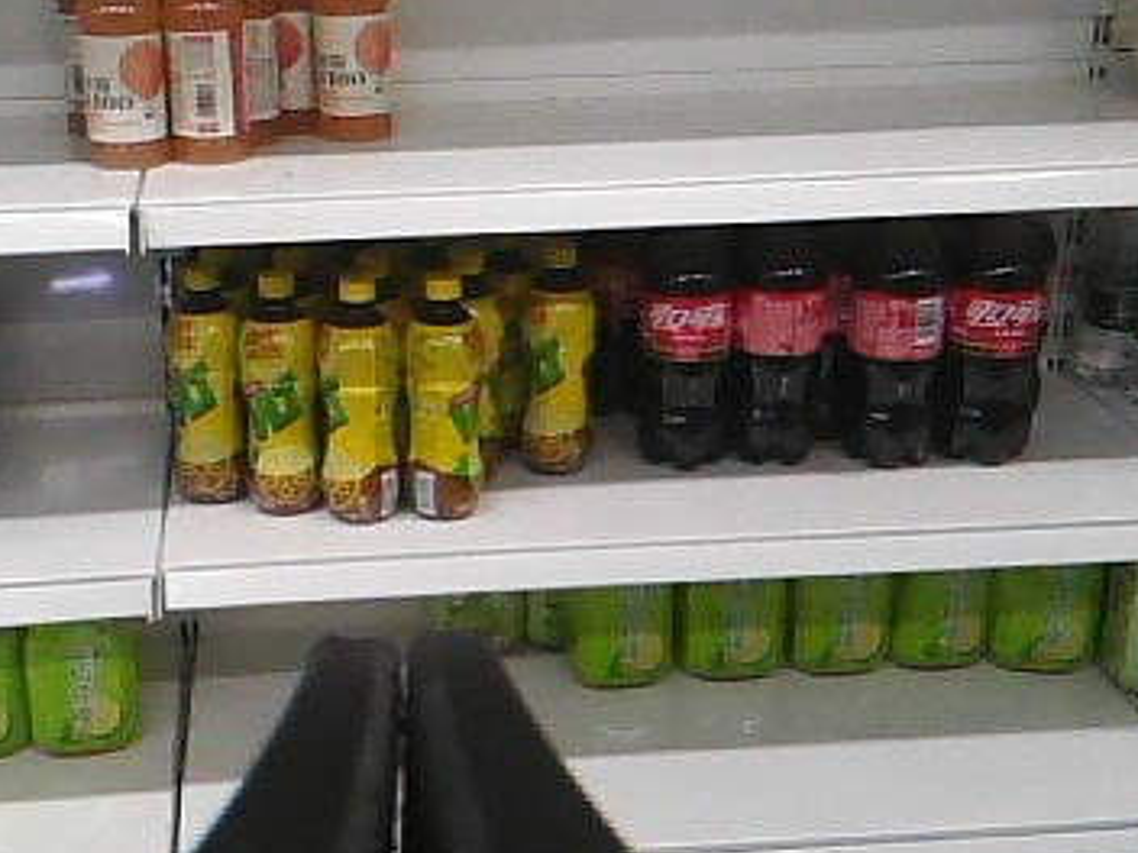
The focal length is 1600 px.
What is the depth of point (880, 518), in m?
1.319
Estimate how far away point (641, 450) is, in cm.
142.9
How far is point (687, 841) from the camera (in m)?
1.328
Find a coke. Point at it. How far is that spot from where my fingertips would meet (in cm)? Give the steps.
Where the fingertips would meet: at (393, 754), depth ≈ 12.0 cm
Coke: at (683, 305), depth ≈ 135.4 cm
Forward = object depth - fingertip depth = 135.4 - 12.0 = 123.4 cm
Right of the fingertips ≈ 24.7 cm
Down from the fingertips ≈ -7.2 cm
Straight-line distance = sqrt(forward^2 + right^2 + down^2) = sqrt(123.4^2 + 24.7^2 + (-7.2)^2) = 126.1 cm
